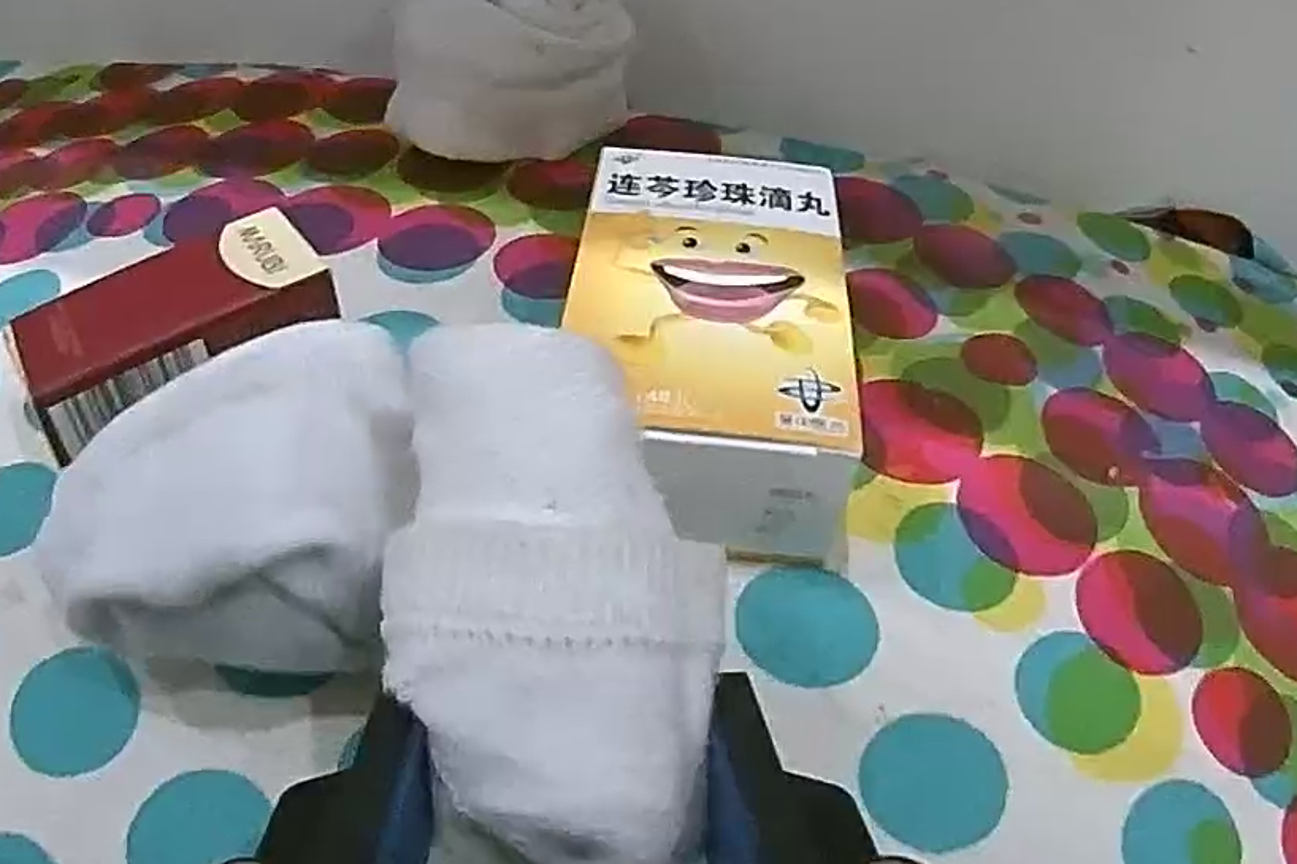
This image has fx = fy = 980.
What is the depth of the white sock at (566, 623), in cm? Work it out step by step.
True size ≈ 4.0 cm
Opposite edges: (384, 600), (724, 643)
Apparent size = √((724 - 384)² + (643 - 600)²) = 343 px
Distance from the camera = focal length · true size / apparent size = 980 · 4.0 / 343 = 11.4 cm
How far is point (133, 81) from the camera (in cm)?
30.0
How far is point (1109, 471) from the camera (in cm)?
18.1
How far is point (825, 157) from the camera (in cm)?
26.2
